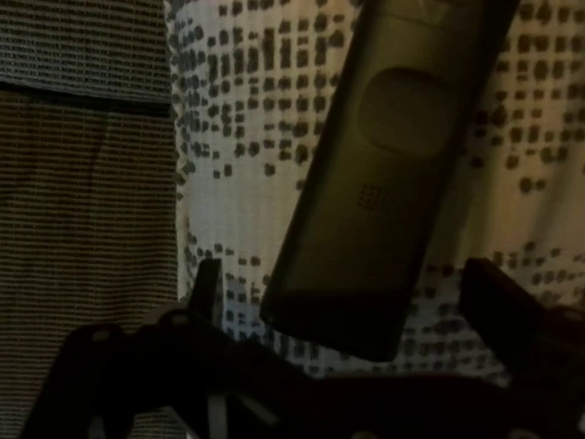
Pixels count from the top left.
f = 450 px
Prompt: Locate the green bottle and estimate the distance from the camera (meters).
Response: I can't answer that: there isn't a green bottle in the photo.

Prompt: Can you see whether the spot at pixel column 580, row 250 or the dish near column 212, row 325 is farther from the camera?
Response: I can't see the dish here.

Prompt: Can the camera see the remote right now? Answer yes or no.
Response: yes

